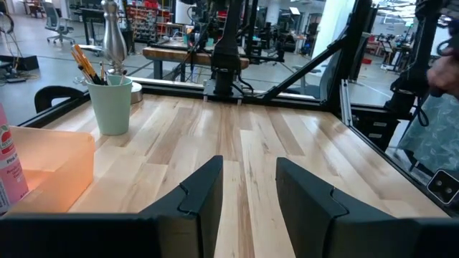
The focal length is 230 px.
[request] how far are the fingertips from the green cup located at <110, 96> in inches?
[reply] 16.2
[request] What forward distance along the tool axis separates the fingertips from the translucent orange tray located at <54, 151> in inches?
[reply] 8.5
[request] Is the tool tip left of the translucent orange tray? Write 1 for yes and 0 for no.
[reply] 0
